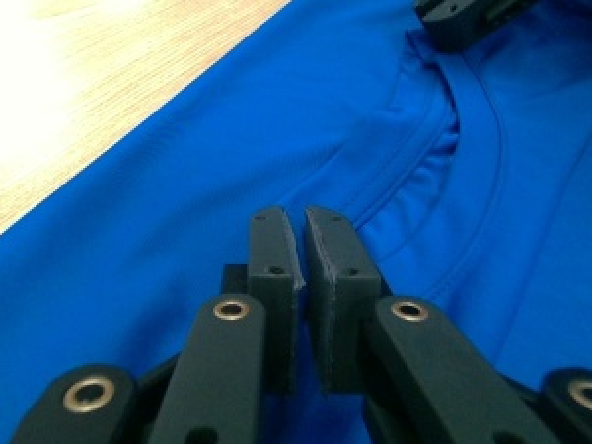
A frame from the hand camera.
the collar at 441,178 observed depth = 154 mm.
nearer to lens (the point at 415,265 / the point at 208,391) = The point at 208,391.
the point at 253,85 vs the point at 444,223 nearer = The point at 444,223.
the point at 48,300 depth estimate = 100 mm.
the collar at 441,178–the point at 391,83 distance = 54 mm.
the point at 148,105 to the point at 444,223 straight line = 120 mm.
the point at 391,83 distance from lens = 184 mm.
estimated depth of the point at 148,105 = 169 mm.
